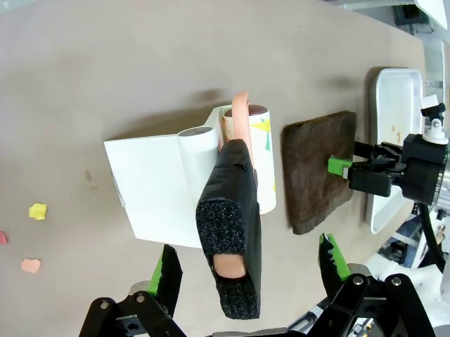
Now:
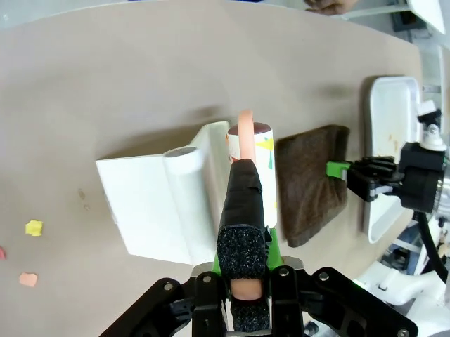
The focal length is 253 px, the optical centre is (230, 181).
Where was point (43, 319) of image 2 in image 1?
[45, 306]
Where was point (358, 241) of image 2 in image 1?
[361, 231]
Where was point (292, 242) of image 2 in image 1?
[297, 229]
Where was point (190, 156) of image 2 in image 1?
[205, 135]
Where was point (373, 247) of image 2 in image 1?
[374, 238]
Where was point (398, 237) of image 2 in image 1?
[397, 231]
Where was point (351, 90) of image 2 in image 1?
[356, 81]
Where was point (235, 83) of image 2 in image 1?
[245, 67]
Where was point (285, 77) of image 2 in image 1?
[294, 64]
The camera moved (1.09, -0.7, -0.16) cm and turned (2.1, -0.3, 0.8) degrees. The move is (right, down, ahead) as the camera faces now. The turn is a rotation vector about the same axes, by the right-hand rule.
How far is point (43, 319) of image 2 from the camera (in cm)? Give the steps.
Same point in image 1: (45, 306)
Lens distortion: too large to triangulate
Depth by eye ≈ 20.1 cm
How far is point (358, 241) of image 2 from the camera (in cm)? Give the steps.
Same point in image 1: (361, 231)
Lens distortion: too large to triangulate
Depth by eye ≈ 53.0 cm
